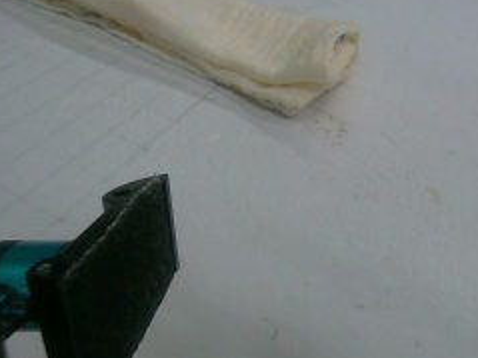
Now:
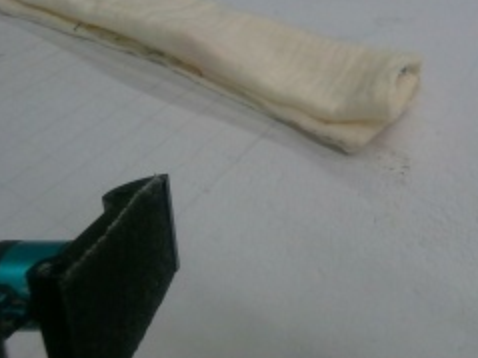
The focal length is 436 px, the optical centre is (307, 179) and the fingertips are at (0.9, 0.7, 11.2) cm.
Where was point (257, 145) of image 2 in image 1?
[197, 107]
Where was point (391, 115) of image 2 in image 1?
[328, 78]
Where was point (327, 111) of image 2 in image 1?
[267, 75]
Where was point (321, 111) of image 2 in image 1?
[261, 74]
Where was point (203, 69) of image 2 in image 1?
[142, 31]
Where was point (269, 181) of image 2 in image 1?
[208, 140]
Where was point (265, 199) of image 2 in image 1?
[204, 157]
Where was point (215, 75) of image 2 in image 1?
[154, 37]
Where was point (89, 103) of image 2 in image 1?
[19, 61]
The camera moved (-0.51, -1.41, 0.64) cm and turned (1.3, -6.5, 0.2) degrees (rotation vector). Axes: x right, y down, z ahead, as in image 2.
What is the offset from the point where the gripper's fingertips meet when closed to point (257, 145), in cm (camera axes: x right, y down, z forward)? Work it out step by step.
In image 1: (197, 107)
Lens distortion: small
Without the rotation = (197, 107) rotated by (-1.3, 6.5, -0.2) degrees = (248, 119)
Parallax in y = 119 - 145 = -26 px
Pixels from centre = 119 - 179 = -60 px
Depth = (focal length · move down - pixels from centre · move ahead) / parallax = (436 · (-1.41) - (-60) · 0.64) / (-26) = (-614.76 - (-38.4)) / (-26) = -576.36 / (-26) = 22.2 cm
Right of the camera = (x - centre x) · depth / focal length = (257 - 307) · 22.2 / 436 = -2.5 cm
Down from the camera = (y - centre y) · depth / focal length = (145 - 179) · 22.2 / 436 = -1.7 cm
Offset = (right, down, depth) - fingertips = (-2.5, -1.7, 22.2) - (0.9, 0.7, 11.2) = (-3.4, -2.4, 11.0) cm
Would the fingertips close on that exact spot? no
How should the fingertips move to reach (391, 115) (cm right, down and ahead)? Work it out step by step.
In image 1: (328, 78)
Lens distortion: small
Without the rotation = (328, 78) rotated by (-1.3, 6.5, -0.2) degrees = (377, 87)
Parallax in y = 87 - 115 = -28 px
Pixels from centre = 87 - 179 = -92 px
Depth = (focal length · move down - pixels from centre · move ahead) / parallax = (436 · (-1.41) - (-92) · 0.64) / (-28) = (-614.76 - (-58.88)) / (-28) = -555.88 / (-28) = 19.9 cm
Right of the camera = (x - centre x) · depth / focal length = (391 - 307) · 19.9 / 436 = 3.8 cm
Down from the camera = (y - centre y) · depth / focal length = (115 - 179) · 19.9 / 436 = -2.9 cm
Offset = (right, down, depth) - fingertips = (3.8, -2.9, 19.9) - (0.9, 0.7, 11.2) = (2.9, -3.6, 8.7) cm
Would the fingertips close on that exact spot? no
